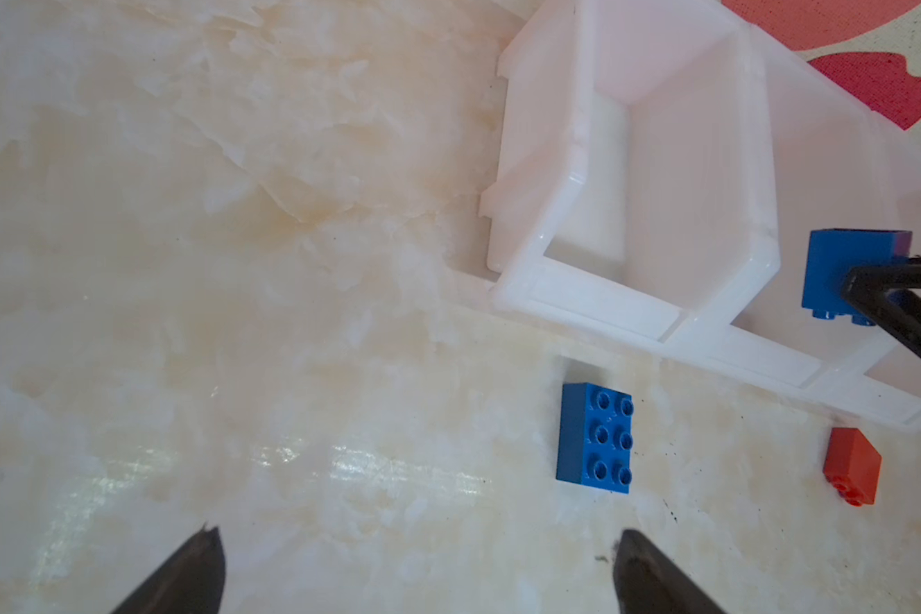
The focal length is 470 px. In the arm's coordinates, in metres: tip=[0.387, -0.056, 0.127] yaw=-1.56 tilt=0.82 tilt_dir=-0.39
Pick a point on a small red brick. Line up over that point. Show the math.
Small red brick: at (851, 455)
Where the gripper would land: (309, 487)
Error right in the image ≈ 0.380 m
Error up in the image ≈ 0.002 m
Image right, in the arm's axes = (cos(yaw), sin(yaw)) = (cos(-1.56), sin(-1.56)) = (0.011, -1.000)
Image up, in the arm's axes = (-sin(yaw), cos(yaw)) = (1.000, 0.011)
Move = error right × image right + error up × image up = 0.380 × (0.011, -1.000) + 0.002 × (1.000, 0.011) = (0.006, -0.380) m
Target = tip + move = (0.387, -0.056) + (0.006, -0.380) = (0.393, -0.436) m
Distance to move = √(0.006² + (-0.380)²) = 0.380 m
Lined up before the move (within 0.02 m)? 0.380 ≥ 0.02, so no
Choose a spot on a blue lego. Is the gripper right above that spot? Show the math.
Blue lego: at (596, 408)
Where the gripper would land: (309, 487)
Error right in the image ≈ 0.142 m
Error up in the image ≈ 0.030 m
Image right, in the arm's axes = (cos(yaw), sin(yaw)) = (cos(-1.56), sin(-1.56)) = (0.011, -1.000)
Image up, in the arm's axes = (-sin(yaw), cos(yaw)) = (1.000, 0.011)
Move = error right × image right + error up × image up = 0.142 × (0.011, -1.000) + 0.030 × (1.000, 0.011) = (0.032, -0.142) m
Target = tip + move = (0.387, -0.056) + (0.032, -0.142) = (0.419, -0.198) m
Distance to move = √(0.032² + (-0.142)²) = 0.146 m
Lined up (within 0.02 m)? 0.146 ≥ 0.02, so no
